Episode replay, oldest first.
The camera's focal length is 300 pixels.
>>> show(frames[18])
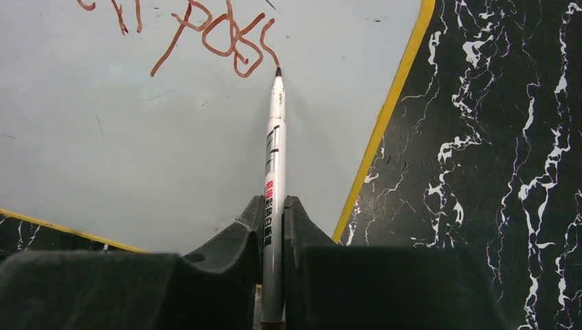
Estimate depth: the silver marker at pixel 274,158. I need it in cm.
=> 14.5
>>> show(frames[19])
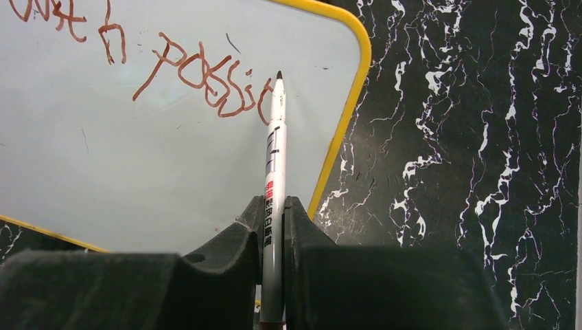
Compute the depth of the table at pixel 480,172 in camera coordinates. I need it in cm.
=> 41.0
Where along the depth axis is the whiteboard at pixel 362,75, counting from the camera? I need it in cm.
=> 16.8
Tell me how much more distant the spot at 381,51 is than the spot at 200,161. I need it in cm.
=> 22.3
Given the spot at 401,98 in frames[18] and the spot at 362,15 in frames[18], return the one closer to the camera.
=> spot at 362,15 in frames[18]
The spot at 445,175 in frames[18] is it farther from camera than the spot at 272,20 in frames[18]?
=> Yes.
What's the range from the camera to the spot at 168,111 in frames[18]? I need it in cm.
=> 19.5
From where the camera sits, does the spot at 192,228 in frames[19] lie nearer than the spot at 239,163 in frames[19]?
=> No.
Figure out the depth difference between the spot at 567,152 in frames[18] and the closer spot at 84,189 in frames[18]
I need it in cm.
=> 11.1
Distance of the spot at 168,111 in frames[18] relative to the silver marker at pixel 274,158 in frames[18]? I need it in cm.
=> 9.4
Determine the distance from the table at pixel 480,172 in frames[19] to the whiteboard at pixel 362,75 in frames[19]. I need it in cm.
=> 33.4
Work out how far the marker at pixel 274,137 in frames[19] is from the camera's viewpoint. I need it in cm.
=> 14.9
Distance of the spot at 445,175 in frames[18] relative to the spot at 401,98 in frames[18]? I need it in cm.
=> 11.0
